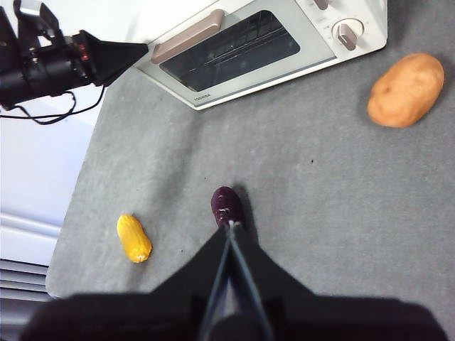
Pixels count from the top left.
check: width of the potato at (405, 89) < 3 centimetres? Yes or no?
no
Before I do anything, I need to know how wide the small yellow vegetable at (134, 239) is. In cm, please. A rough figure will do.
About 5 centimetres, judging by the image.
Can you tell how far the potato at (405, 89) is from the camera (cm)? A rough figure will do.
Approximately 35 centimetres.
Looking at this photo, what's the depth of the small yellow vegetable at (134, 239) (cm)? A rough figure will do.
The small yellow vegetable at (134, 239) sits about 61 centimetres away.
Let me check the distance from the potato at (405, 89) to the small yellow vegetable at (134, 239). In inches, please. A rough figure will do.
Approximately 20 inches.
